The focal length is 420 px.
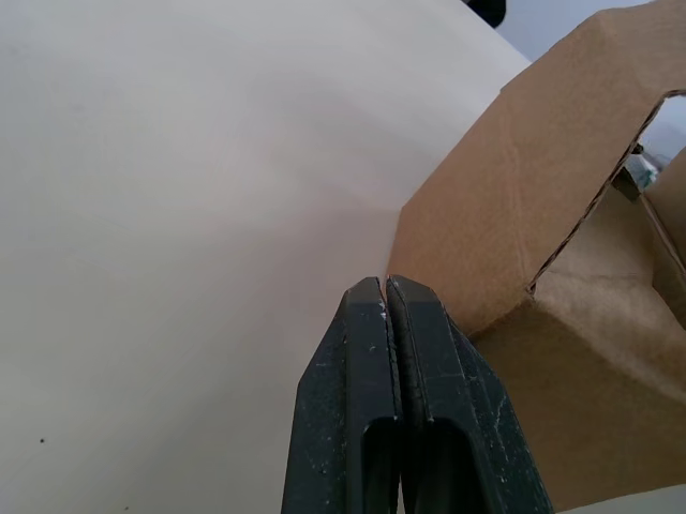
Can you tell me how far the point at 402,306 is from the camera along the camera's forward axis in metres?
0.07

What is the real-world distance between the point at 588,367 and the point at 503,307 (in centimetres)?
2.0

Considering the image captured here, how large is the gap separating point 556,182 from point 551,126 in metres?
0.02

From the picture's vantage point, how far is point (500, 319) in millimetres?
74

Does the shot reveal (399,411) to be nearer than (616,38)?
Yes

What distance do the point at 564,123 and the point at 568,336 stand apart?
0.149 ft

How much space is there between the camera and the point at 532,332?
7.4 cm

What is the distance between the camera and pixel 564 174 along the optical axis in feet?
0.26

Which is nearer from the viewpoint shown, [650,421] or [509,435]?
[509,435]

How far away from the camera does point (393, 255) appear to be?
15.3cm

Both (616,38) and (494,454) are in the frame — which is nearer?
(494,454)

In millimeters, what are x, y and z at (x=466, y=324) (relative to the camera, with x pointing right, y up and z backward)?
(24, -13, -81)

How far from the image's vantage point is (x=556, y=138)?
87mm

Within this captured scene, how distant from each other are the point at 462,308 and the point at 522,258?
0.052 ft

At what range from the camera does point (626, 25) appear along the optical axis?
0.09 meters

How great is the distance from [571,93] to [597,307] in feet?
0.15

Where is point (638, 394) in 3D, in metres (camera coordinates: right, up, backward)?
(0.056, -0.026, -0.078)

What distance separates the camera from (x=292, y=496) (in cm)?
5.2

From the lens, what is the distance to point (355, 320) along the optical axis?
2.82 inches

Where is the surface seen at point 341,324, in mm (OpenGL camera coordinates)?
(0, -12, -74)
